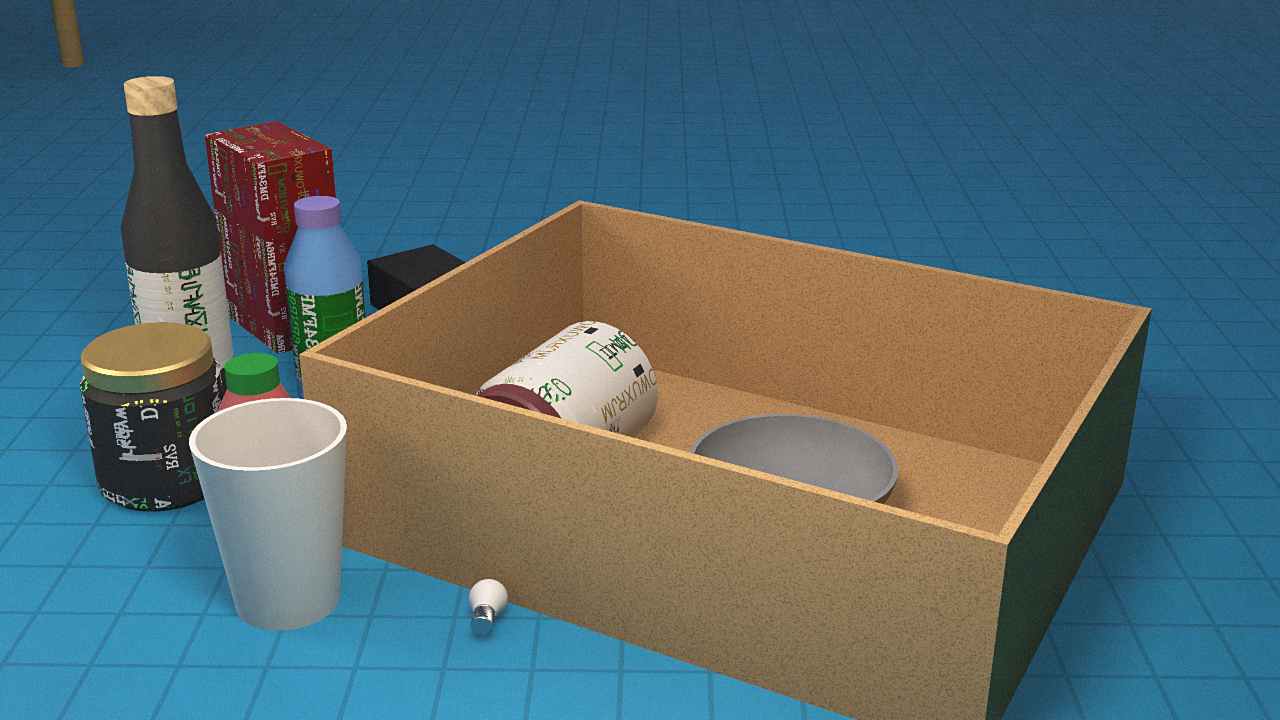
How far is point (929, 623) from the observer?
2.222ft

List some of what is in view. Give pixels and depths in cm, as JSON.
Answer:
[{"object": "jar", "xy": [148, 411], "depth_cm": 86.0}, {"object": "cup", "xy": [276, 506], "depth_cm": 74.3}]

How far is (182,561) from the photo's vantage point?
2.773ft

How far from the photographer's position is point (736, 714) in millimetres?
723

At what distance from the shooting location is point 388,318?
873mm

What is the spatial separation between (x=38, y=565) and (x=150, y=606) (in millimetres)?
86

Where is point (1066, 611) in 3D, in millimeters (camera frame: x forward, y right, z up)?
(803, 233, -137)

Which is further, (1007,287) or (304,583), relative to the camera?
(1007,287)

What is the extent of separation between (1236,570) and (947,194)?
2.176 ft

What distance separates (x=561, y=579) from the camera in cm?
78.3

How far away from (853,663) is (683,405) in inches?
13.38

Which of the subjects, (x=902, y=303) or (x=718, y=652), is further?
(x=902, y=303)

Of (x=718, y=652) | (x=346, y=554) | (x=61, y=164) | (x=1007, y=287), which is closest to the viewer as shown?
(x=718, y=652)

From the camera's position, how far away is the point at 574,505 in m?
0.76

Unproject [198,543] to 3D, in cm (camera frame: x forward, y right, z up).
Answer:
(86.3, -25.9, -10.8)

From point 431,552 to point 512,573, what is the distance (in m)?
0.06

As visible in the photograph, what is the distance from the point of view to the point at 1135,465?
95.1 cm

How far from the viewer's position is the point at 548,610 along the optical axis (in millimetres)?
796
